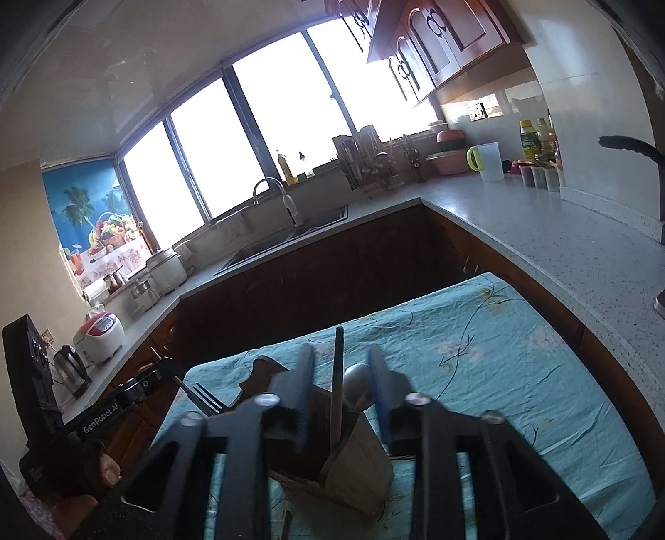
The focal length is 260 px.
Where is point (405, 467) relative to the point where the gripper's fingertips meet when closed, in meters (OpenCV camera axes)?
(0.074, 0.166, 0.094)

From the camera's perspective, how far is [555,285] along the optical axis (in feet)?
0.926

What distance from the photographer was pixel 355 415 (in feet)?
0.556

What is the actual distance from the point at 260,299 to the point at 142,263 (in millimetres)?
1399

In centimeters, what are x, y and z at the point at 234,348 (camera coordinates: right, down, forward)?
(-63.3, 38.8, 145.3)

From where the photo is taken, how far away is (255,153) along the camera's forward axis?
5.323 ft

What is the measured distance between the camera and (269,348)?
1.815 feet

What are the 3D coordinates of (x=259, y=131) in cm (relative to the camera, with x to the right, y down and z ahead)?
(-56.3, -111.6, 155.2)

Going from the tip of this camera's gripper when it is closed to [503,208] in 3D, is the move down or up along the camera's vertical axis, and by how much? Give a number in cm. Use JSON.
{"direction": "up", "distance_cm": 25.2}

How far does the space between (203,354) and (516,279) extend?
1.552m

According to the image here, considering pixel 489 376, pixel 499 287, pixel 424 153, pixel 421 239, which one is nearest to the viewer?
pixel 489 376

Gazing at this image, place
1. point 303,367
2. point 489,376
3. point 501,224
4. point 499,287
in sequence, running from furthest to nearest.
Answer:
point 501,224, point 499,287, point 489,376, point 303,367

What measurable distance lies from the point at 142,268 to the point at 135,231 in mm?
395

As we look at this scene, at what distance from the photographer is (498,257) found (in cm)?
49.0

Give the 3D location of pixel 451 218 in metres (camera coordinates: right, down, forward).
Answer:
(0.352, -0.206, 0.717)

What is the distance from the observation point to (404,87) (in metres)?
1.149

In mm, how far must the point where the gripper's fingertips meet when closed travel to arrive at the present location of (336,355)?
2

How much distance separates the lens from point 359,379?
6.77 inches

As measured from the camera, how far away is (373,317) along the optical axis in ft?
1.649

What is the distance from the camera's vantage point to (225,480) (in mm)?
46

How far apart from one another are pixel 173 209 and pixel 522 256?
92.29 inches

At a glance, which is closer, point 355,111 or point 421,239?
point 421,239

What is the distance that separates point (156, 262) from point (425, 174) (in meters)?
1.882

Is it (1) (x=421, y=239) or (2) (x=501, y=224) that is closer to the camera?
(2) (x=501, y=224)

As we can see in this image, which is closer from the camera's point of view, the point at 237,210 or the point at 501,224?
the point at 501,224

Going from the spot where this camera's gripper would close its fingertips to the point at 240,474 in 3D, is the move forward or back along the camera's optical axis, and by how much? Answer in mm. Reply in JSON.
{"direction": "back", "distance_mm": 81}

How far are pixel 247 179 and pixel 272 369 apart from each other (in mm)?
1867
